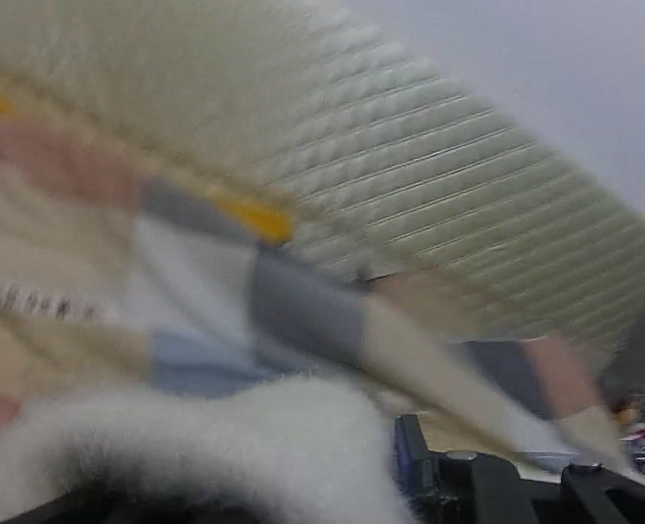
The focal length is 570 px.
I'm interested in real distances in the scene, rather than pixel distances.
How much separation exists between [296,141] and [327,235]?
0.653ft

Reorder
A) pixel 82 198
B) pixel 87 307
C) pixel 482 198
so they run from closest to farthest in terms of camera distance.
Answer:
pixel 87 307 → pixel 82 198 → pixel 482 198

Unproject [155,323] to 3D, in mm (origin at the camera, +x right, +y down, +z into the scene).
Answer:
(-198, 70, 651)

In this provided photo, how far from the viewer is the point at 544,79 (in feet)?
4.09

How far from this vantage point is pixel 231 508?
0.08 metres

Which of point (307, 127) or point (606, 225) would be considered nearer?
point (307, 127)

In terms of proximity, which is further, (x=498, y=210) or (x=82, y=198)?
(x=498, y=210)

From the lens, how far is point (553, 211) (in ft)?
4.09

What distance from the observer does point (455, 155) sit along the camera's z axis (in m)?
1.16

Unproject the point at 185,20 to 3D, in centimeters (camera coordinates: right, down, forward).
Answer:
(-25.6, -44.4, 96.1)

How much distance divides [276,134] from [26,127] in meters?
0.49

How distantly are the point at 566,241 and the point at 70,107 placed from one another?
1.12 meters

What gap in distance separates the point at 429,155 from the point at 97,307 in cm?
76.7

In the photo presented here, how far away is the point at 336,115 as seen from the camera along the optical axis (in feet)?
3.55

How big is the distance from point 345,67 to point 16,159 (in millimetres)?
634

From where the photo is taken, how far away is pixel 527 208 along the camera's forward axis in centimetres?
122.9

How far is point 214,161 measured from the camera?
1.06 m

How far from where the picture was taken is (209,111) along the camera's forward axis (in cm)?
102.4

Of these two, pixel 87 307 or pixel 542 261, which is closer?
pixel 87 307

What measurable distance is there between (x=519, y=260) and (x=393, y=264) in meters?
0.31

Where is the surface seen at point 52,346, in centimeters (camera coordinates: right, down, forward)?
(-28.6, 8.4, 54.7)

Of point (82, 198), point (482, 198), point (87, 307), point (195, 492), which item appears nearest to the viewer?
point (195, 492)

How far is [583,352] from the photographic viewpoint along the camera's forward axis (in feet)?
4.64
